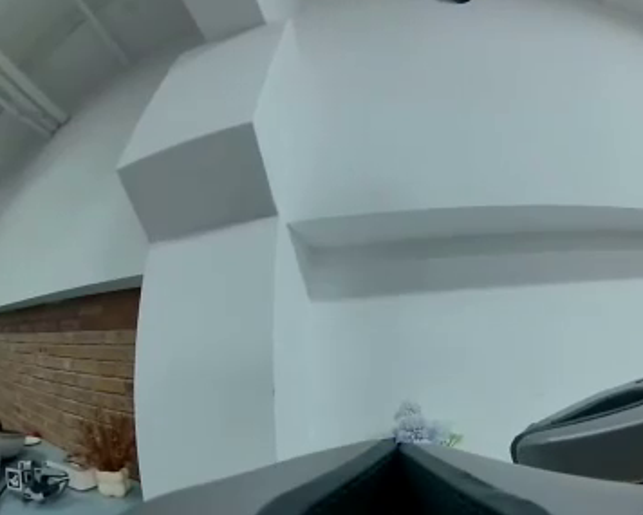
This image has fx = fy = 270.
[request] Of the surface at (448, 149) and the surface at (253, 430), which lies nearer to the camera? Answer in a sentence.
[reply] The surface at (253, 430) is nearer the lens.
[request] How big is the depth gap between the surface at (336, 300) and the surface at (382, 208)? Tell me briefly.
[reply] Around 11.3 centimeters deeper.
[request] Of the surface at (477, 78) and the surface at (255, 286), which one is farther from the camera? Answer in a sentence.
[reply] My answer is the surface at (477, 78).
[request] Distance of the surface at (425, 318) from the lens? Tell me briefly.
[reply] 60.2 centimeters.
[request] Find the real distance, not the image one, between the surface at (425, 318) and the surface at (255, 286). Tell me briefly.
[reply] Roughly 38.7 centimeters.
